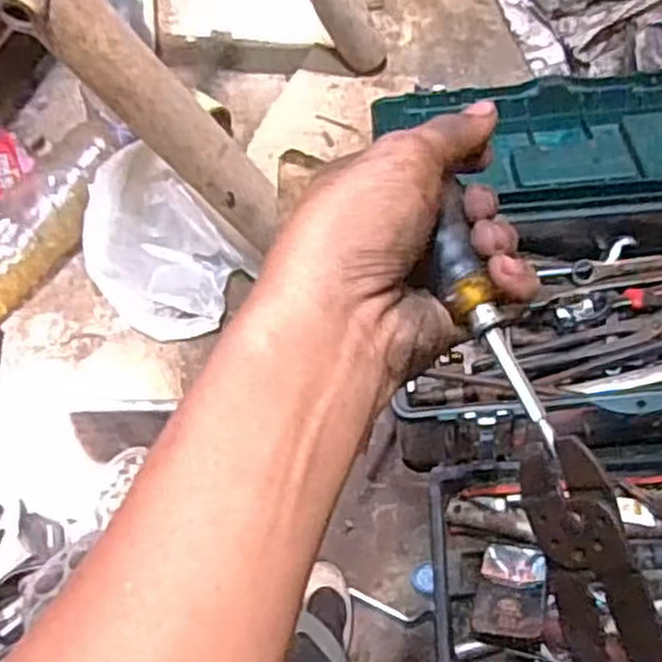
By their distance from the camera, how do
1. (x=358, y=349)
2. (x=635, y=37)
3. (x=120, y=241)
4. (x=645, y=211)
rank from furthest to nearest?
(x=635, y=37) > (x=120, y=241) > (x=645, y=211) > (x=358, y=349)

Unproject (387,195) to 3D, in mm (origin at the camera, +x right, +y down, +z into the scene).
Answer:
(19, -43, 267)

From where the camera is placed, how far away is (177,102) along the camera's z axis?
73.9 cm

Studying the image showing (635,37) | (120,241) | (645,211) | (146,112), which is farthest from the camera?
(635,37)

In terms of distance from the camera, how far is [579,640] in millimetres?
305

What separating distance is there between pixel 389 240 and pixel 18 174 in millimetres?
879

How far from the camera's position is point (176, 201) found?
0.940m

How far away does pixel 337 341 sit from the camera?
0.262m

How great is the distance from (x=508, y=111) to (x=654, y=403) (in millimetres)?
445

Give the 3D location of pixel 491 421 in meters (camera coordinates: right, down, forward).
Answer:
(0.143, 0.081, 0.698)

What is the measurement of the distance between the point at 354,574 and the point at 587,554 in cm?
53.1

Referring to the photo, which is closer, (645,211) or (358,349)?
(358,349)

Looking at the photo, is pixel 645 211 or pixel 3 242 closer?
pixel 645 211

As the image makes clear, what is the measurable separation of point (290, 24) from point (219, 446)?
1012 mm

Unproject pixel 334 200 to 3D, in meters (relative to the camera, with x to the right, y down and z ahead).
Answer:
(0.002, -0.042, 0.271)

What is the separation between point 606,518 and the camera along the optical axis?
0.285 m

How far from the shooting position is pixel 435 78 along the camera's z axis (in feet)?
3.594

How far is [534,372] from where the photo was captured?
0.793 metres

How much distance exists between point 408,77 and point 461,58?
78mm

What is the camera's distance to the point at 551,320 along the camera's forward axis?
32.71 inches

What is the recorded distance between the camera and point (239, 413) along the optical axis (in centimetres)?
25.0

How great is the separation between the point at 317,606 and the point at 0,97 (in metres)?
0.787
